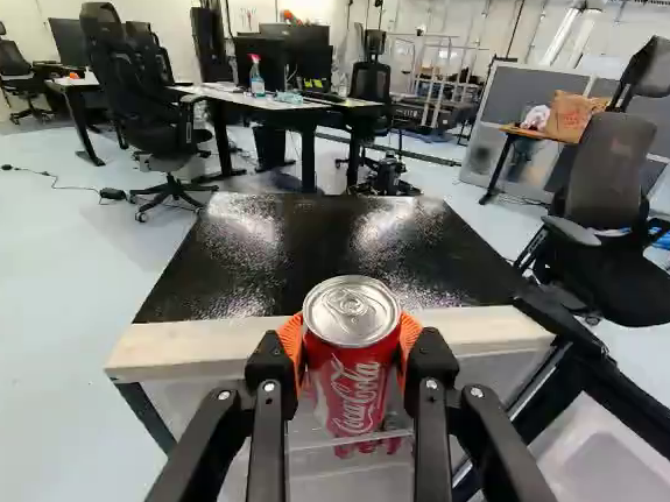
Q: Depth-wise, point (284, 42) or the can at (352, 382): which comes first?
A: The can at (352, 382)
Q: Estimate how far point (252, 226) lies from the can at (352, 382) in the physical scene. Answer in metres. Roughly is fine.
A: Roughly 0.34 m
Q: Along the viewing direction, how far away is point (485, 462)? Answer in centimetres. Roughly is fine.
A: Roughly 9 cm
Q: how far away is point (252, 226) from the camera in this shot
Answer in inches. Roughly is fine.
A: Roughly 17 in
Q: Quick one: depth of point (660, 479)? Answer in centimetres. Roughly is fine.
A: Roughly 20 cm
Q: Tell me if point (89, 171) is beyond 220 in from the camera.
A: No
